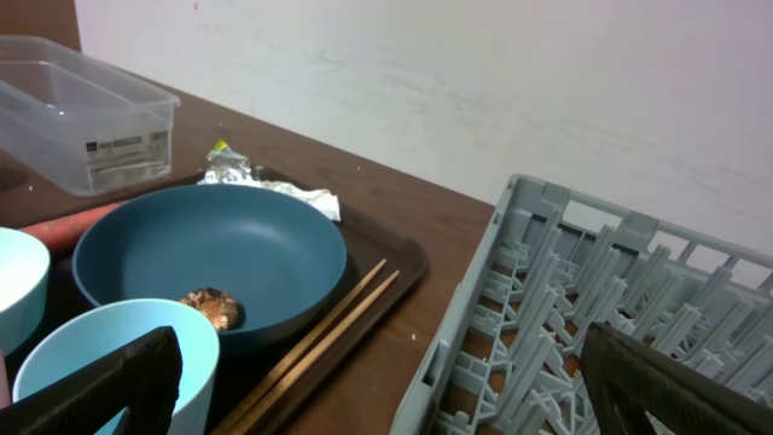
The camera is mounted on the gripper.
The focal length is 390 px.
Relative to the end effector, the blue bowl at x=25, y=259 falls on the left.
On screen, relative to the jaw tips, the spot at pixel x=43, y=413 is lower.
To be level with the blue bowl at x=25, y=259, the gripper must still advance 0.162 m.
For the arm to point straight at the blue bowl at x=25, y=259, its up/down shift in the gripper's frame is 0.070 m down.
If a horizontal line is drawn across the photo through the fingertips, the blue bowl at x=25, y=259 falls above it.
